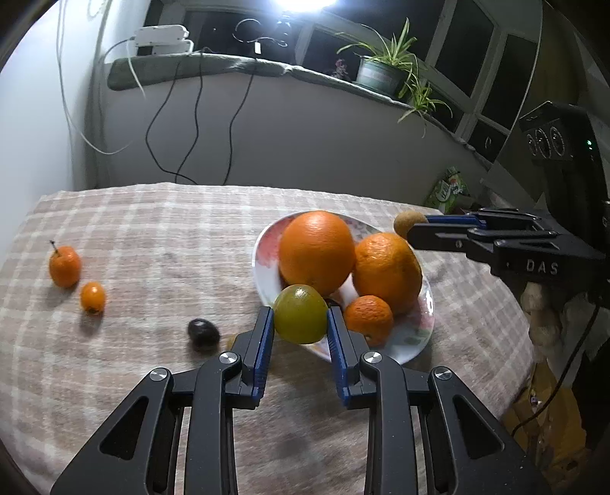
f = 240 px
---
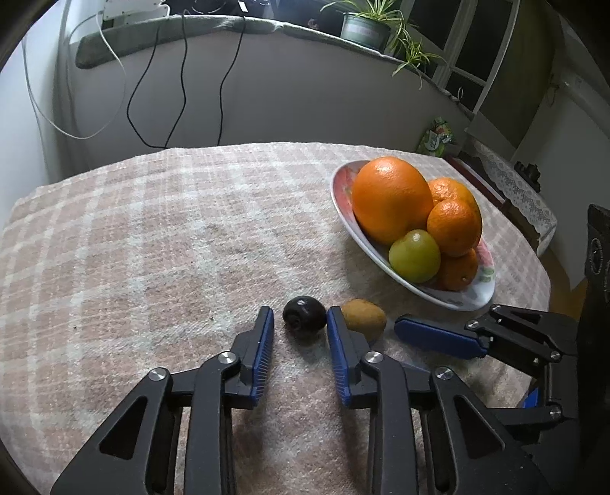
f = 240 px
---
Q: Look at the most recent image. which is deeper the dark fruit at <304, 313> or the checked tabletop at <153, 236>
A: checked tabletop
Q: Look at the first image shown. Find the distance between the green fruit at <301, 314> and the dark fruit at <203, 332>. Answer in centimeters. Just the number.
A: 7.7
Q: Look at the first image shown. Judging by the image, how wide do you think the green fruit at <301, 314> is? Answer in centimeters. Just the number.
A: 2.6
